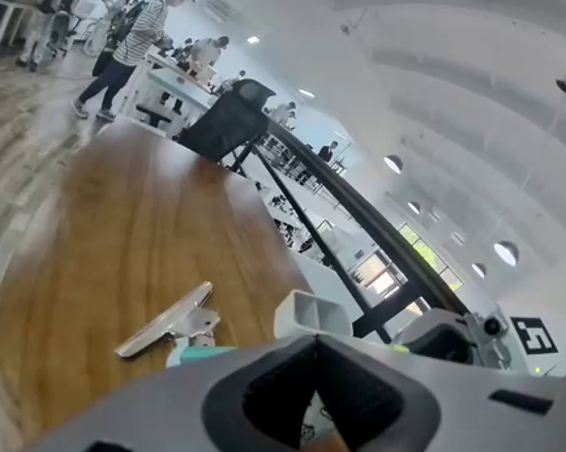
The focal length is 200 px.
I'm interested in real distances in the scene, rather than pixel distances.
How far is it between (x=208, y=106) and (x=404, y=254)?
1.949m

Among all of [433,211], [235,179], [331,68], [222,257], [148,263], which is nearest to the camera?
[148,263]

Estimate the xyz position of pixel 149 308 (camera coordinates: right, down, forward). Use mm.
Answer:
(-185, 108, 235)

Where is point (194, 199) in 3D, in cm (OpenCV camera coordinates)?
(-23.2, -6.9, 50.6)

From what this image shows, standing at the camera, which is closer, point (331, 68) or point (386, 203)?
point (331, 68)

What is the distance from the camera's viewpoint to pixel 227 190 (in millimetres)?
679

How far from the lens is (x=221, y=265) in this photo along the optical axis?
0.394 meters

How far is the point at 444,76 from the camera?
216.5 centimetres

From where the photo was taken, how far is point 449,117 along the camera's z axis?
9.051 feet

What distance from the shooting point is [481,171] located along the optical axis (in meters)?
2.747

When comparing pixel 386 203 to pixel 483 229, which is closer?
pixel 483 229

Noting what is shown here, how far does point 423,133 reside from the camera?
3694 mm

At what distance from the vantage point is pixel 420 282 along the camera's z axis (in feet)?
1.483

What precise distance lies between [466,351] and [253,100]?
1330 mm

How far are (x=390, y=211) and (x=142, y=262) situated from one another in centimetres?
633.2

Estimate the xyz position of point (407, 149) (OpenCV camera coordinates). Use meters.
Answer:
(3.300, -2.154, 4.506)

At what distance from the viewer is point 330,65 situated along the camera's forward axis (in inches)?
139.52

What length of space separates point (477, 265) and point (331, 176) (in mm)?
5922

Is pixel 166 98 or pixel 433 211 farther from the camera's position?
pixel 433 211

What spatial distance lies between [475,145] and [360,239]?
3.794 metres

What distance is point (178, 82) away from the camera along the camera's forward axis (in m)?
1.590

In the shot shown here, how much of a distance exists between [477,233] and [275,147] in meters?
5.816

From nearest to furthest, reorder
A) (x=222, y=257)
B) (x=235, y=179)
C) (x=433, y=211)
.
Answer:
(x=222, y=257)
(x=235, y=179)
(x=433, y=211)
